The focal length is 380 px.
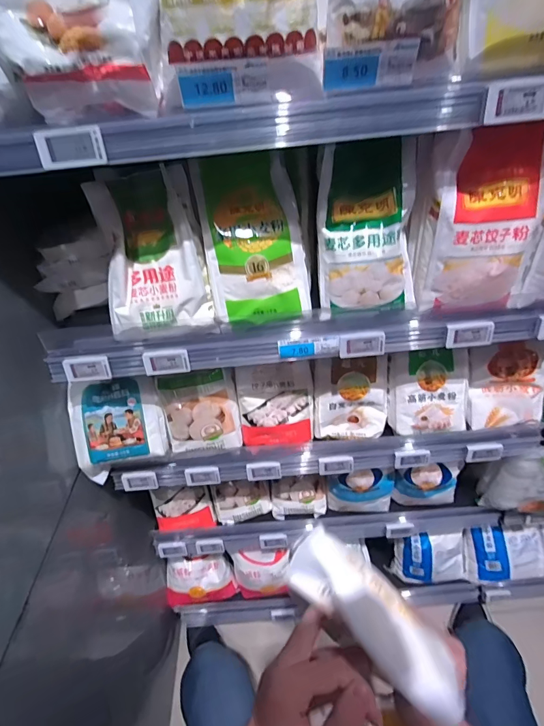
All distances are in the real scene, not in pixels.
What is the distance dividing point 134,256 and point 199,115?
0.224 metres

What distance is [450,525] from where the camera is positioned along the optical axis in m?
1.032

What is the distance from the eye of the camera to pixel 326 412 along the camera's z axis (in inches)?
29.11

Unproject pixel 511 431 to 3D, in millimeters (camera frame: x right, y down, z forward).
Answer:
(473, 136, 745)

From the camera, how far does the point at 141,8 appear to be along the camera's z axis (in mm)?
356

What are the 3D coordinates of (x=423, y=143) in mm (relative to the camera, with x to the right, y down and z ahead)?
(195, -282, 485)

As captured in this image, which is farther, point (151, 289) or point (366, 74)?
point (151, 289)

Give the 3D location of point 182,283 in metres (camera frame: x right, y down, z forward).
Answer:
(-0.131, -0.116, 0.554)

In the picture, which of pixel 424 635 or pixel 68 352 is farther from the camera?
pixel 68 352

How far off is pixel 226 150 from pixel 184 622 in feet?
4.090

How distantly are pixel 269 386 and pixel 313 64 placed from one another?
488 mm

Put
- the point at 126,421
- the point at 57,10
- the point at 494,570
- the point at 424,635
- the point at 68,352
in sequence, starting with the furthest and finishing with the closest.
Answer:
the point at 494,570, the point at 126,421, the point at 68,352, the point at 57,10, the point at 424,635

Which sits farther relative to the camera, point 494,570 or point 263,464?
point 494,570

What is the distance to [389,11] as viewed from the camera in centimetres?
35.1

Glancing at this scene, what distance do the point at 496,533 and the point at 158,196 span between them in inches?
44.65

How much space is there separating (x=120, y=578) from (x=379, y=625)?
1013mm

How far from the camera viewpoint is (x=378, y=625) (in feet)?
1.023

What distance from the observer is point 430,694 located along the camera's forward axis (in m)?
0.279

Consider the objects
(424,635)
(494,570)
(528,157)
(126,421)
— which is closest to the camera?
(424,635)

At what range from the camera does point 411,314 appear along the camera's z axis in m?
0.586

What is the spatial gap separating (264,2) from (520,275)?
46.4cm

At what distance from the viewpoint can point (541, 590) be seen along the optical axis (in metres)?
1.138

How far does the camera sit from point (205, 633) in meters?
1.135
